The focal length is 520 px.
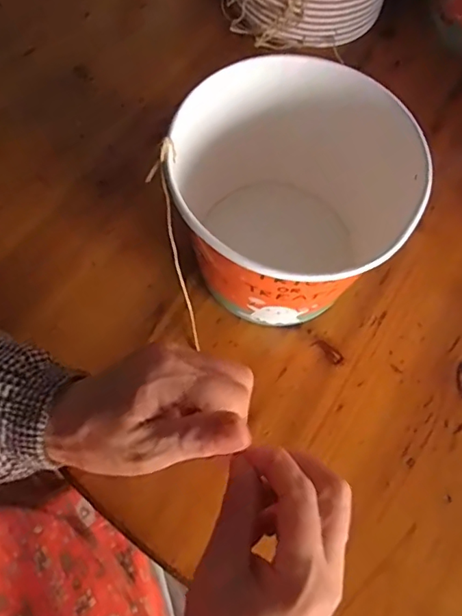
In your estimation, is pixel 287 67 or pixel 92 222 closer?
pixel 287 67

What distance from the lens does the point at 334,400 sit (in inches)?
15.65

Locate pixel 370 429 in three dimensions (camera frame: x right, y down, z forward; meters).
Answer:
(0.105, 0.090, 0.390)

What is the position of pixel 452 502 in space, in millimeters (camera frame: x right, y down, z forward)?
(159, 139, 376)

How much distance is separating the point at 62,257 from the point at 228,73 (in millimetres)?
204

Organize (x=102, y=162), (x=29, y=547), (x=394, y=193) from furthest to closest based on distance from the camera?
(x=102, y=162)
(x=394, y=193)
(x=29, y=547)

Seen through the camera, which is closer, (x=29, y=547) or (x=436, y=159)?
(x=29, y=547)

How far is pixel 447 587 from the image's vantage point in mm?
359

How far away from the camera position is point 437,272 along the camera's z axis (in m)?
0.435

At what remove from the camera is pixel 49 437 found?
10.85 inches

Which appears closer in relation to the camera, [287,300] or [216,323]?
[287,300]

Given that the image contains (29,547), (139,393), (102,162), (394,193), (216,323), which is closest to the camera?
(139,393)

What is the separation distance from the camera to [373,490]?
37.6 centimetres

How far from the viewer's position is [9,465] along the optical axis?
0.948ft

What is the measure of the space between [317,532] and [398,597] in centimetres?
16.3

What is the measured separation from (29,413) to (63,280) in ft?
0.543

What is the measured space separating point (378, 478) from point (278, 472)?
0.156 m

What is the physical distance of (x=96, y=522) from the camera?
0.462m

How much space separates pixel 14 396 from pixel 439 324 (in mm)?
319

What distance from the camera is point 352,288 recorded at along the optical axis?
16.87 inches

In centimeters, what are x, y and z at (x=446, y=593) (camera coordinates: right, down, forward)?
(14.5, 19.2, 35.7)

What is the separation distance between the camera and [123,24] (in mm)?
510

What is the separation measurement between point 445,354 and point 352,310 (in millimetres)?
80
